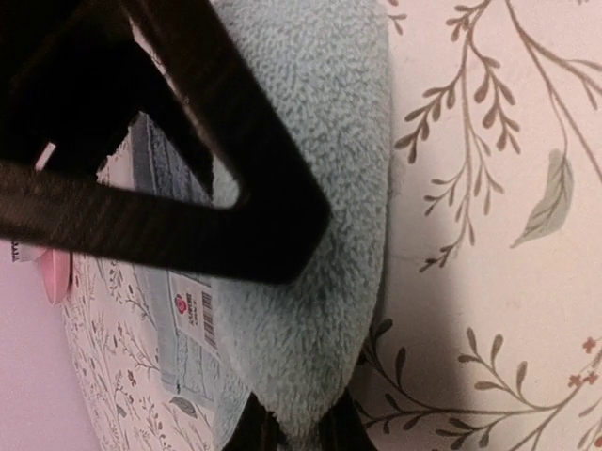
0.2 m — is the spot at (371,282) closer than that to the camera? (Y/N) Y
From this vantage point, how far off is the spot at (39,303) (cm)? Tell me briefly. Relative to the camera, the spot at (39,303) sits at a depth of 42.0 cm.
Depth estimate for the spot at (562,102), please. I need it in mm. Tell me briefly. The range from the camera to the spot at (562,102) is 61 mm.
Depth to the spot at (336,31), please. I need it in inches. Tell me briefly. The distance between the lens and the spot at (336,31) is 3.1 in.
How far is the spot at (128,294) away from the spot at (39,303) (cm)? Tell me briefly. From the spot at (128,294) to the spot at (39,303) it is 38.8 cm.
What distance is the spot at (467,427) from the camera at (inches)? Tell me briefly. In camera coordinates, the spot at (467,427) has a depth of 3.0 in.
